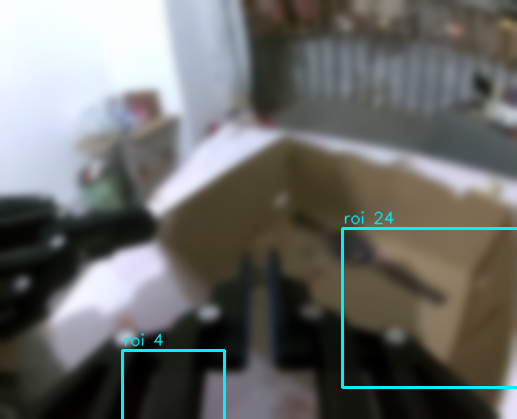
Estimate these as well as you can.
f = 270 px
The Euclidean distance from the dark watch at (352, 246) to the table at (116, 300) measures 30.3 cm.
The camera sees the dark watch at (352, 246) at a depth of 30.9 cm.
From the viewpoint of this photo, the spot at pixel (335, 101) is 218.2 cm away.
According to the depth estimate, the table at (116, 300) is 29.7 cm from the camera.
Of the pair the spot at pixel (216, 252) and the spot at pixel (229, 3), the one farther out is the spot at pixel (229, 3).
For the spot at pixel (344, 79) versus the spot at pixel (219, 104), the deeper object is the spot at pixel (344, 79).
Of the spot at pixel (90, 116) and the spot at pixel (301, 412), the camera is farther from the spot at pixel (90, 116).
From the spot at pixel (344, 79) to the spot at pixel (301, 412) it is 235.2 cm.
